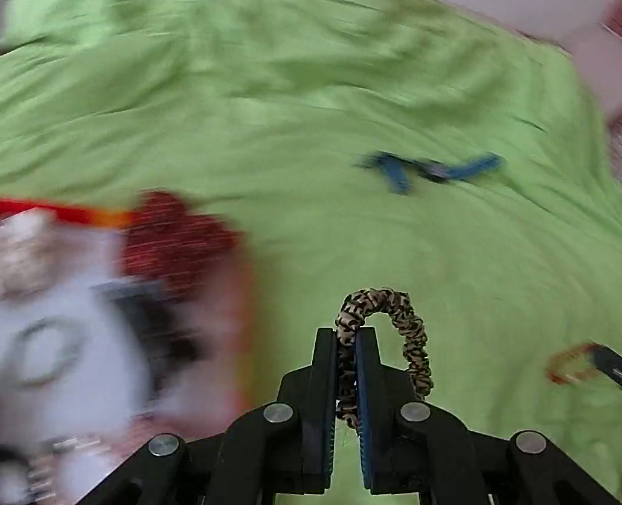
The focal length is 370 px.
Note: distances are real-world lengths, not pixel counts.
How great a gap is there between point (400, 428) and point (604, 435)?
375 millimetres

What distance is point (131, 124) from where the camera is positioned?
15.73 inches

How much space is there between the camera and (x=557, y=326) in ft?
1.156

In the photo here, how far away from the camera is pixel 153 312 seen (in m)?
0.231

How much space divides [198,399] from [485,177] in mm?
477

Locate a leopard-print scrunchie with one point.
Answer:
[398, 323]

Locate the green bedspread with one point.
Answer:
[290, 81]

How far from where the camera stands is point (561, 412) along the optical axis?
0.920ft

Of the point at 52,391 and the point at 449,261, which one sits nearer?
the point at 52,391

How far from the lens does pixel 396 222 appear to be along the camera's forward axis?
0.397 m

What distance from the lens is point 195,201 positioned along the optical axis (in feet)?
1.150

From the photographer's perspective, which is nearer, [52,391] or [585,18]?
[52,391]

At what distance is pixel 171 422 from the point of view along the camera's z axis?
219 millimetres

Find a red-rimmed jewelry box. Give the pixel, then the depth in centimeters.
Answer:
[241, 298], 29.9 centimeters

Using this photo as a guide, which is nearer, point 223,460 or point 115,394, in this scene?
point 223,460

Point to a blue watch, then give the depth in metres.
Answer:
(435, 169), 0.486 metres

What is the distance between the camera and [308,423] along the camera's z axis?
8.0cm

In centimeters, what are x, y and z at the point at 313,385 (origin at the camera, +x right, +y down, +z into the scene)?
(0.0, 3.5, 9.3)

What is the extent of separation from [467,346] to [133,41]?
0.553m

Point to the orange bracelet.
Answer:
[561,368]

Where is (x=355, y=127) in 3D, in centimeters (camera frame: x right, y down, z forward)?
(5.8, -17.0, 48.0)

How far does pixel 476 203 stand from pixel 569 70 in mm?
345
